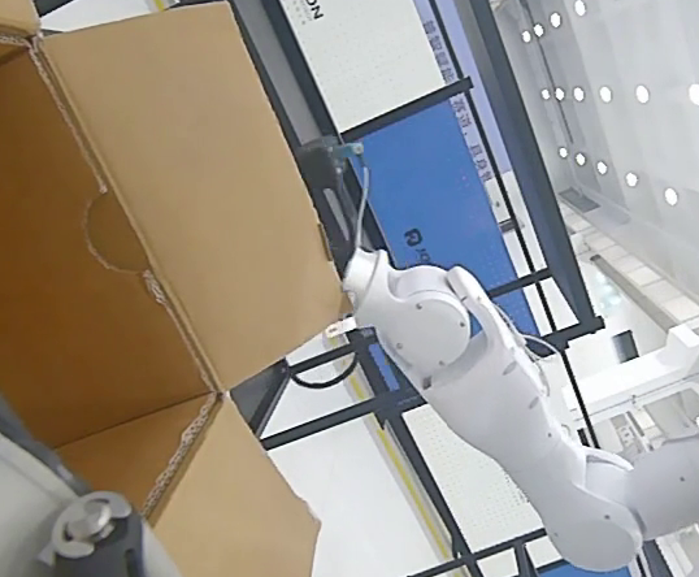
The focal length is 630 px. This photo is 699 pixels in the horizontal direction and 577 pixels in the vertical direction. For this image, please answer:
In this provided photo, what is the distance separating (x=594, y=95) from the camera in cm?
637.0

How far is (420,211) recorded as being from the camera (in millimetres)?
3158

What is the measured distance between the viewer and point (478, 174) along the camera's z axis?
3.09 metres

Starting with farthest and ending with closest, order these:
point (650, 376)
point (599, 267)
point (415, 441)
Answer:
point (599, 267), point (650, 376), point (415, 441)

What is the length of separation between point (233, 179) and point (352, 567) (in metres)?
2.41

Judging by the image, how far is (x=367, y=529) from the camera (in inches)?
109.97

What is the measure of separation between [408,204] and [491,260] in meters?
0.52

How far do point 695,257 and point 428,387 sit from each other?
6.42 metres

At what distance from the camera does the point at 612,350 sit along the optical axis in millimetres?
5874

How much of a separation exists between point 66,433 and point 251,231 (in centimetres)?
18.1

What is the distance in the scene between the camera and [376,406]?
3.703 ft

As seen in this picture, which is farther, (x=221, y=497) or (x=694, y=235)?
(x=694, y=235)

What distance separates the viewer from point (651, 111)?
5.99 metres

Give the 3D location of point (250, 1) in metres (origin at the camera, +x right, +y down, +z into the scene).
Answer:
(-0.162, -0.476, 1.111)

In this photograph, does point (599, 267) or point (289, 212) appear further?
point (599, 267)

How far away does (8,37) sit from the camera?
353mm

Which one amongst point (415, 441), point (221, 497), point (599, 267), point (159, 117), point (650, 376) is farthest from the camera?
point (599, 267)

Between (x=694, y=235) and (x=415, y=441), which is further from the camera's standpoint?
(x=694, y=235)

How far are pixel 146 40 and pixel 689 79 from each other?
6.24m

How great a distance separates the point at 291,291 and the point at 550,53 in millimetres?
6695

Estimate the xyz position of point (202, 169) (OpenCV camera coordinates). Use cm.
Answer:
(-9.3, -7.5, 42.6)

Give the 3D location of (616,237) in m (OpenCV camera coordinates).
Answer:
(2.858, -0.573, 6.432)

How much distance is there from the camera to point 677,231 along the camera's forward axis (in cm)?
613.1
